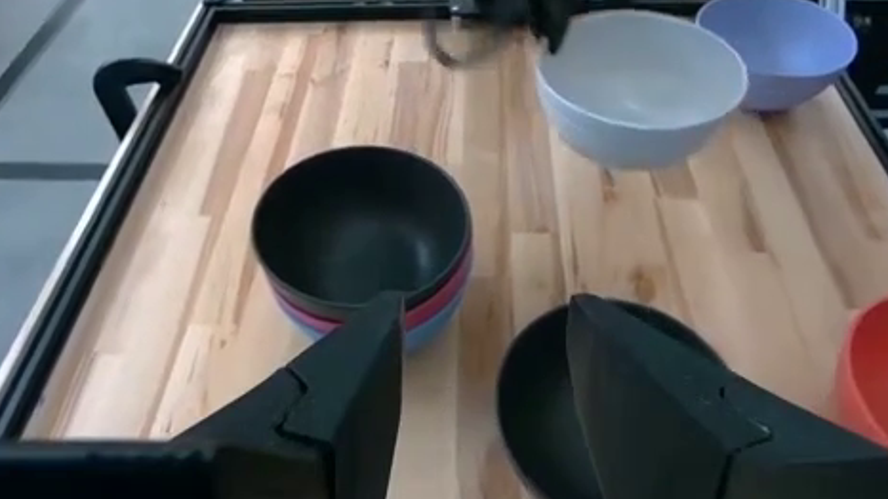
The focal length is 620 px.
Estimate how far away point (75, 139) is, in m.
2.037
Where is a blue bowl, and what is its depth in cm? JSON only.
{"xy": [793, 42], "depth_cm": 65.4}
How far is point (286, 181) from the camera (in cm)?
45.8
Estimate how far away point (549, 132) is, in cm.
64.6
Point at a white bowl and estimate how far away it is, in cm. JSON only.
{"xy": [641, 80], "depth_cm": 48.2}
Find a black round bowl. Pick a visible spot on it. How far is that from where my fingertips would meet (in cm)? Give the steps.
Where the fingertips would meet: pixel (497, 325), depth ~ 11.0 cm
Black round bowl: pixel (363, 214), depth ~ 50.2 cm
Ahead = object depth - fingertip depth = 50.2 - 11.0 = 39.2 cm
Right of the fingertips ~ -7.3 cm
Down from the fingertips ~ -2.1 cm
Distance = sqrt(ahead**2 + right**2 + down**2) = sqrt(39.2**2 + (-7.3)**2 + (-2.1)**2) = 39.9 cm
